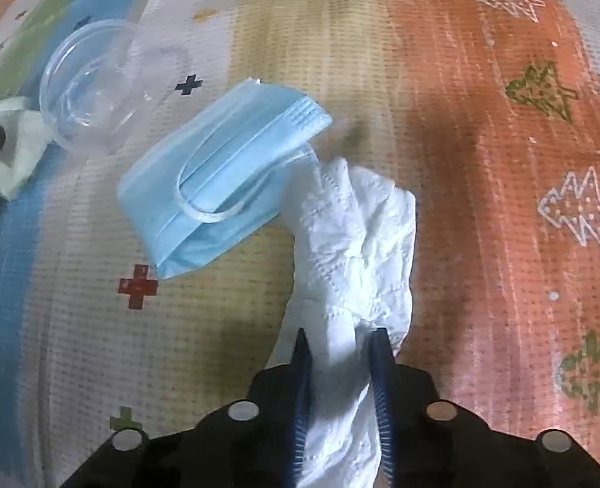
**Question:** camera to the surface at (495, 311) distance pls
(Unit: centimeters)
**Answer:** Close to 12.3 cm.

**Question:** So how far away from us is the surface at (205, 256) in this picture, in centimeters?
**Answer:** It's roughly 14.6 cm from the lens.

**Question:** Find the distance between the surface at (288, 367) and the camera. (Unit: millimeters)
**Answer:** About 93 mm from the camera.

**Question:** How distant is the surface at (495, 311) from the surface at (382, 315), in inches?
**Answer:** Somewhere around 1.8 in.

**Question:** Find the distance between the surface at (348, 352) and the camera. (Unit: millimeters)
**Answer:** It's 102 mm away.

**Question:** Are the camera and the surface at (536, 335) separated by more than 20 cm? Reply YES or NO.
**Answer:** NO

